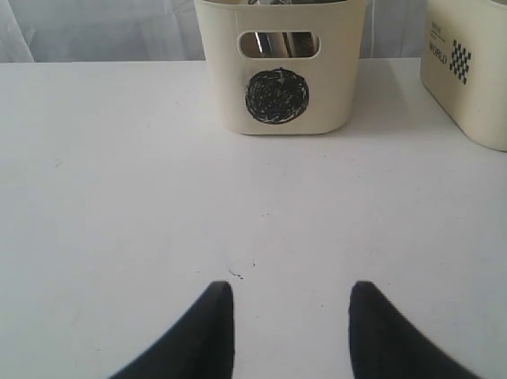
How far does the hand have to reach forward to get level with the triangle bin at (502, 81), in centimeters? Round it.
~33cm.

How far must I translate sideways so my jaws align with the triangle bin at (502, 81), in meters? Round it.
Right 0.20m.

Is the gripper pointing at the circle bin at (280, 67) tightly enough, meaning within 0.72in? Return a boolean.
False

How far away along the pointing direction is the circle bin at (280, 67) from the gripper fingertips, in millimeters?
~355mm.

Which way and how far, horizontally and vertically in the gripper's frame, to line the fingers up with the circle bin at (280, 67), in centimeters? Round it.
Left 1cm, up 4cm.

